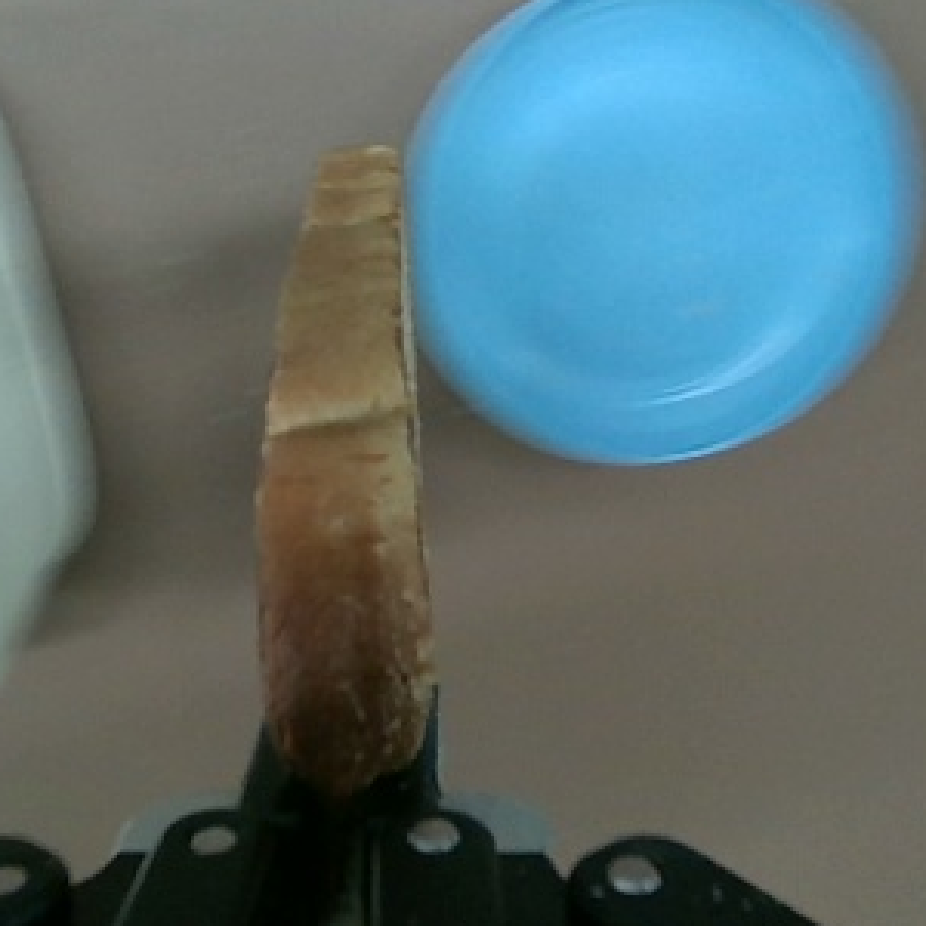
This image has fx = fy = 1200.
The width across the tan bread slice works out to 0.017 m.
